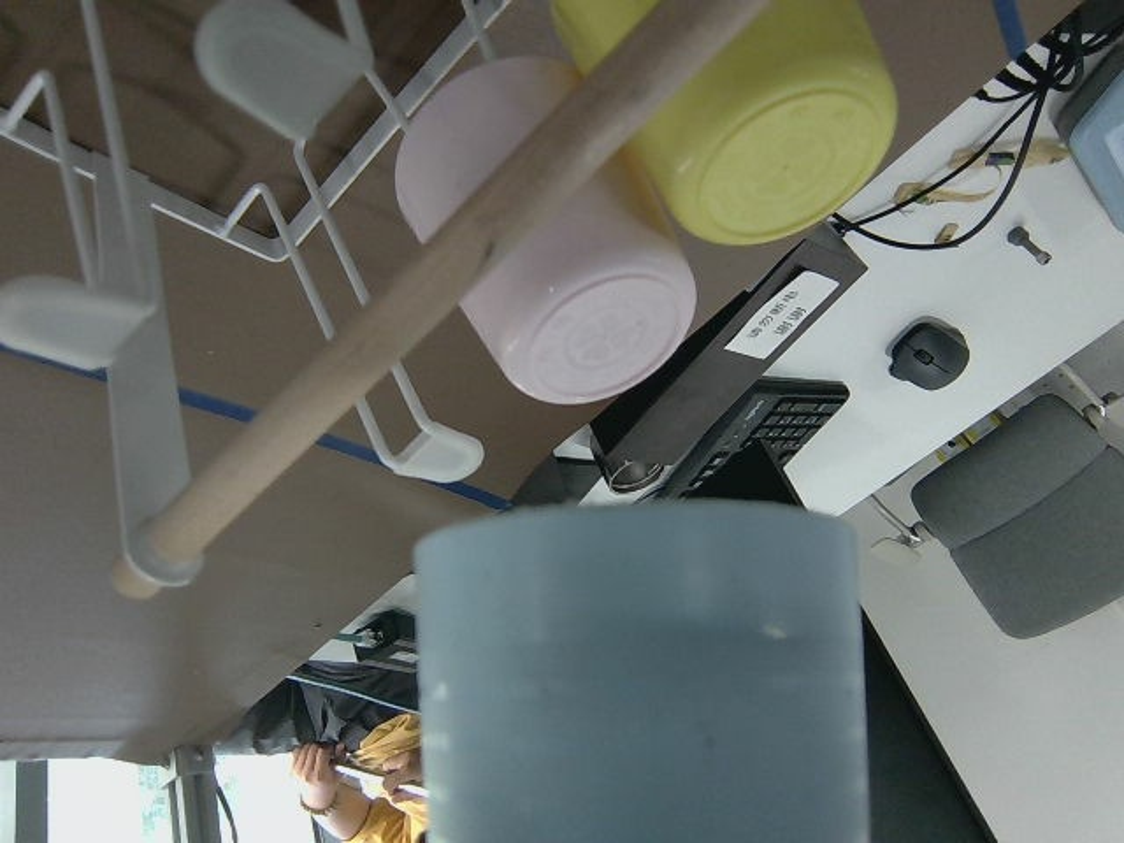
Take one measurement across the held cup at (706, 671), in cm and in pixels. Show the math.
Physical size ≈ 6.6 cm
Edges: (418, 671), (863, 671)
Apparent size = 863 - 418 = 445 px
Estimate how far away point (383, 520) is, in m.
0.538
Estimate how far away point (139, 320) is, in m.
0.165
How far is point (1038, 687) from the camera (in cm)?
198.8
